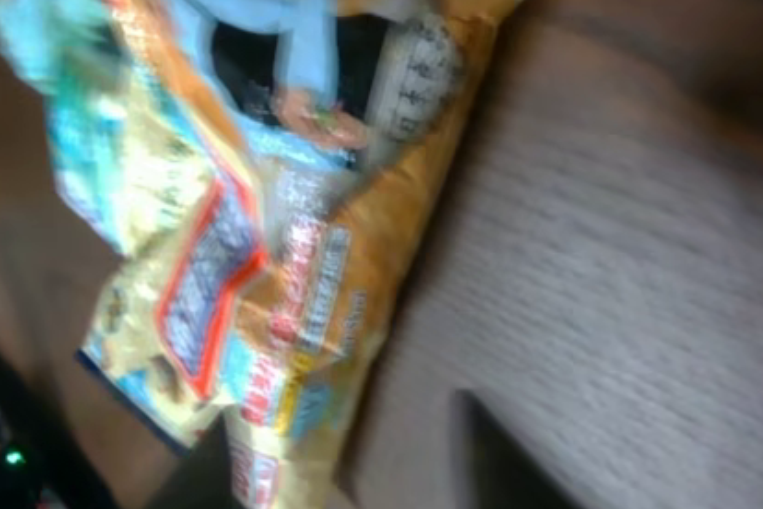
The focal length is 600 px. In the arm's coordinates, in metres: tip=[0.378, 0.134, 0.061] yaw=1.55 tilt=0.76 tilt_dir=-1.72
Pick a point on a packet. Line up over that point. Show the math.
Packet: at (310, 10)
Spot straight below the gripper: (538, 299)
Error right in the image ≈ -0.034 m
Error up in the image ≈ 0.065 m
Image right, in the arm's axes = (cos(yaw), sin(yaw)) = (cos(1.55), sin(1.55)) = (0.021, 1.000)
Image up, in the arm's axes = (-sin(yaw), cos(yaw)) = (-1.000, 0.021)
Move = error right · image right + error up · image up = -0.034 · (0.021, 1.000) + 0.065 · (-1.000, 0.021) = (-0.066, -0.033) m
New position = tip + move = (0.378, 0.134) + (-0.066, -0.033) = (0.312, 0.101) m
Distance to move = √((-0.066)² + (-0.033)²) = 0.074 m
Lined up before the move (within 0.02 m)? 0.074 ≥ 0.02, so no
